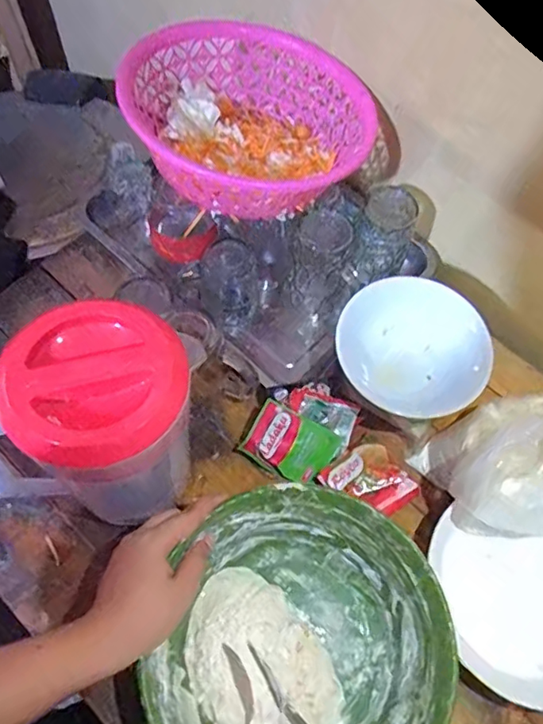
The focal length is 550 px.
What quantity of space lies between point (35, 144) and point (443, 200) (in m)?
0.656

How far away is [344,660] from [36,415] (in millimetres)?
346

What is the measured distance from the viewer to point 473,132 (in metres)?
0.571

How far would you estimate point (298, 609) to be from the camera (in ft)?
1.668

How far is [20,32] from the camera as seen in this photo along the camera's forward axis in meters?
1.089

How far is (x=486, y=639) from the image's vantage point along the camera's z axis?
536 millimetres

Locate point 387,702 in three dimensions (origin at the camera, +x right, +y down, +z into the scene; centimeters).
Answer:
(9.8, 28.8, 46.3)

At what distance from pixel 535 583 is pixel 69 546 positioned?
1.486 ft

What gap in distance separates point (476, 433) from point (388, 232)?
0.231m

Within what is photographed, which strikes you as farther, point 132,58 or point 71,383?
point 132,58

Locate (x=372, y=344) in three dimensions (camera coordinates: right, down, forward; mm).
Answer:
(108, -19, 582)

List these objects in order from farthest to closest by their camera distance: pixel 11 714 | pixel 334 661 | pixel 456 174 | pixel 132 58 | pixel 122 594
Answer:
1. pixel 456 174
2. pixel 132 58
3. pixel 334 661
4. pixel 122 594
5. pixel 11 714

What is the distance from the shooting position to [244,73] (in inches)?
26.64

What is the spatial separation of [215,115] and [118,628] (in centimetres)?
52.3

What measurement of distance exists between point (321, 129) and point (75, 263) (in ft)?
1.147

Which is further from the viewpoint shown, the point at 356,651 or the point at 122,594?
the point at 356,651

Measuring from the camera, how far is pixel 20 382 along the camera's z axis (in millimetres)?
365

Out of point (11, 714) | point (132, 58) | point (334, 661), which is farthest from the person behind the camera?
point (132, 58)

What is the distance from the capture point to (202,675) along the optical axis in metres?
0.458

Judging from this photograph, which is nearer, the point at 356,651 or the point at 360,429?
the point at 356,651

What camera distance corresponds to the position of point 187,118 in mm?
609

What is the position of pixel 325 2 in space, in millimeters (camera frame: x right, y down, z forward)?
(60, -395, 602)

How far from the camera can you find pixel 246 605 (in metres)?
0.492
